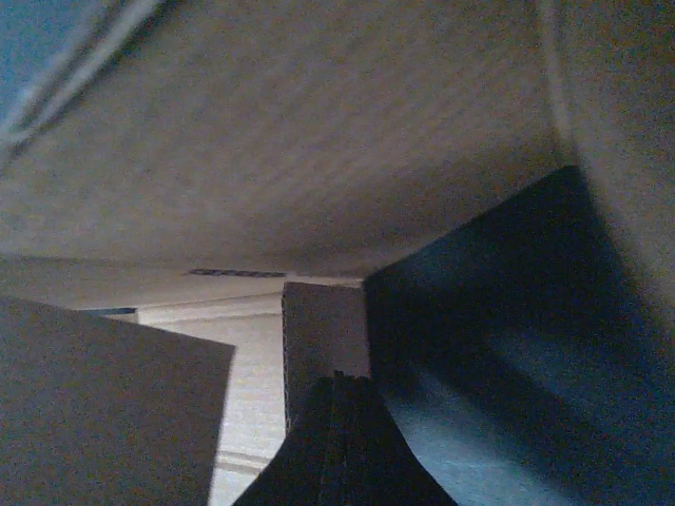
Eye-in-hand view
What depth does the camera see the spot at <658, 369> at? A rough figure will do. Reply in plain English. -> From the lens, the spot at <658, 369> is about 84 mm away.
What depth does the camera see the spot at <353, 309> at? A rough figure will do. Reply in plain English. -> From the lens, the spot at <353, 309> is about 112 mm away.
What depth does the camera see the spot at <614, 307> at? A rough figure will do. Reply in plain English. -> From the lens, the spot at <614, 307> is about 87 mm away.
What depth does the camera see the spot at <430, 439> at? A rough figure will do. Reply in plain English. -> From the lens, the spot at <430, 439> is about 108 mm away.
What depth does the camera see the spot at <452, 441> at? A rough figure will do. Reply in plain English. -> From the lens, the spot at <452, 441> is about 106 mm away.
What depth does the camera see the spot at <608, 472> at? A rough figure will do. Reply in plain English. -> From the lens, the spot at <608, 472> is about 89 mm away.
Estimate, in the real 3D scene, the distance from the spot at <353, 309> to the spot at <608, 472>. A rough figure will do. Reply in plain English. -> As the crow flies, the spot at <353, 309> to the spot at <608, 472> is 67 mm.
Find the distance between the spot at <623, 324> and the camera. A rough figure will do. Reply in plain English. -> The depth of the spot at <623, 324> is 86 mm.
